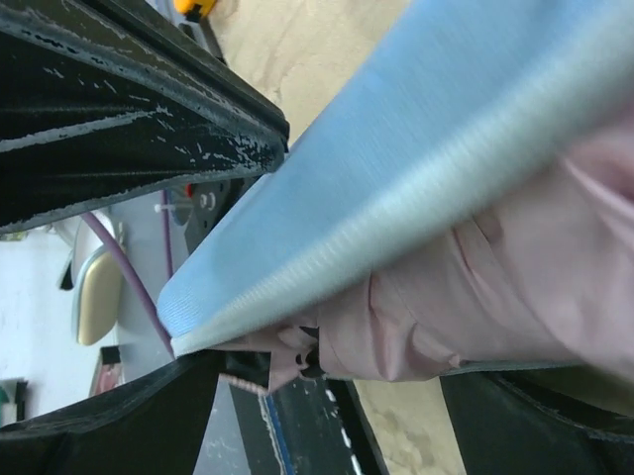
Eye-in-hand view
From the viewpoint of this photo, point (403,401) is 6.7 inches away.
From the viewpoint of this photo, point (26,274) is 99.5 inches away.
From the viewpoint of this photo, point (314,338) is 5.3 inches away.
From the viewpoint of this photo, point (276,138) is 4.4 inches away.
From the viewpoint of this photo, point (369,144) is 3.5 inches away.
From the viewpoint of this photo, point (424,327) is 4.0 inches away.
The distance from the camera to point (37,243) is 105.4 inches.
